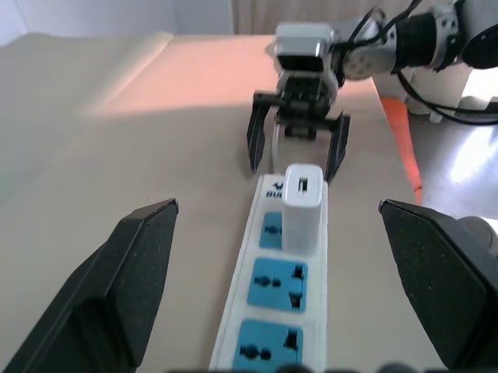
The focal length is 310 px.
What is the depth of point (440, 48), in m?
0.307
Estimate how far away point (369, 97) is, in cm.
41.3
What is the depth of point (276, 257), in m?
0.202
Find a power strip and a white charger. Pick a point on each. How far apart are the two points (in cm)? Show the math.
Power strip: pixel (251, 341), depth ≈ 16.5 cm
White charger: pixel (303, 183), depth ≈ 18.7 cm
Offset in the image plane ≈ 9.2 cm
Depth offset = 18.7 − 16.5 = 2.2 cm
Straight-line distance = √(offset in the image plane² + depth offset²) = √(9.2² + 2.2²) = 9.5 cm
